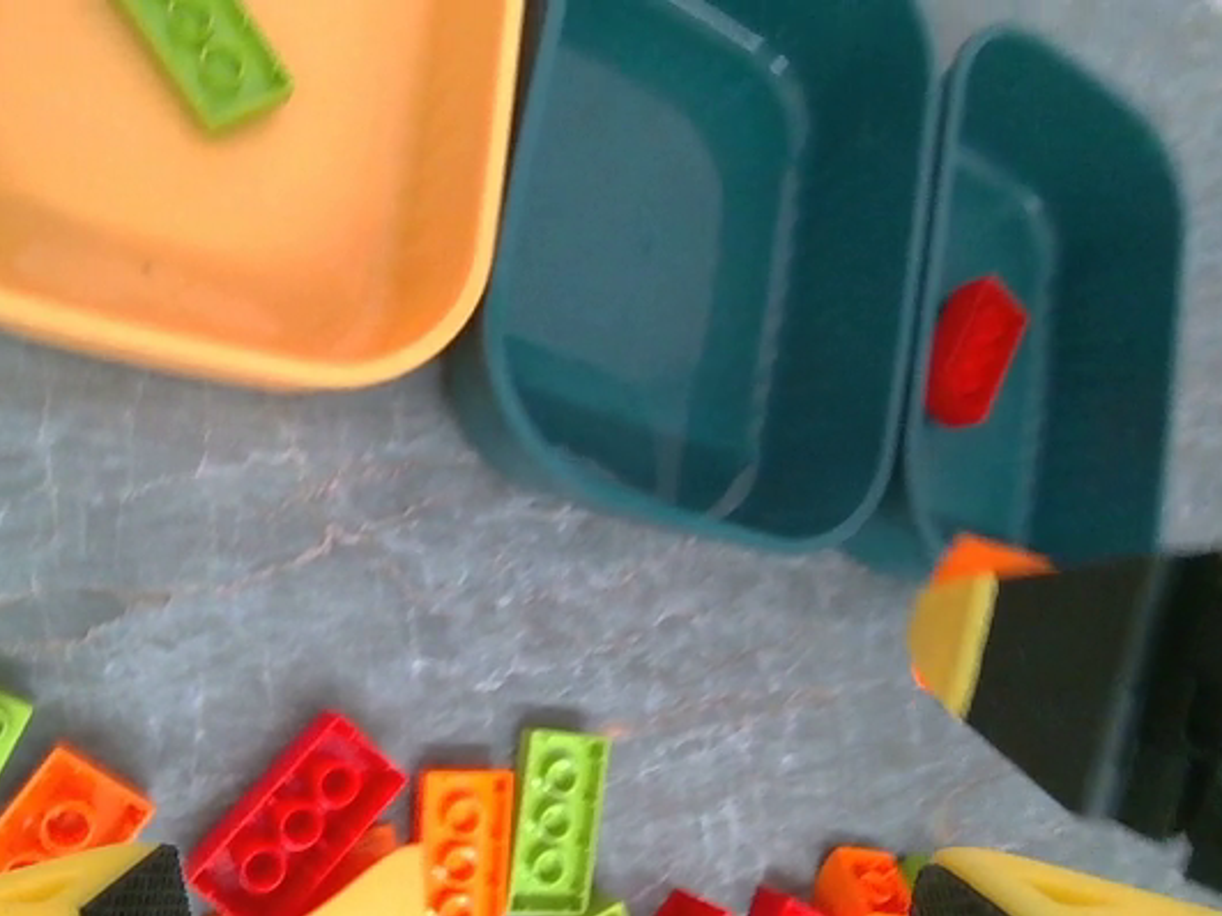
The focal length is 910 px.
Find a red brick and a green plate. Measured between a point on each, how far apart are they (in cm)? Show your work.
Red brick: pixel (974, 350), depth: about 41.4 cm
Green plate: pixel (201, 51), depth: about 27.6 cm
Difference across the image: about 31.1 cm
Depth difference = 41.4 - 27.6 = 13.8 cm
Straight-line distance = sqrt(difference across the image^2 + depth difference^2) = sqrt(31.1^2 + 13.8^2) = 34.0 cm
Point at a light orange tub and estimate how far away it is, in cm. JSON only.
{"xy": [157, 300], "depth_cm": 27.8}
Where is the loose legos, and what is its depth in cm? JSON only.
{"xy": [505, 864], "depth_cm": 31.1}
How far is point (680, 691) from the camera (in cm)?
36.2
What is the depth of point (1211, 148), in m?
0.559
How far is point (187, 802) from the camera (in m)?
0.279
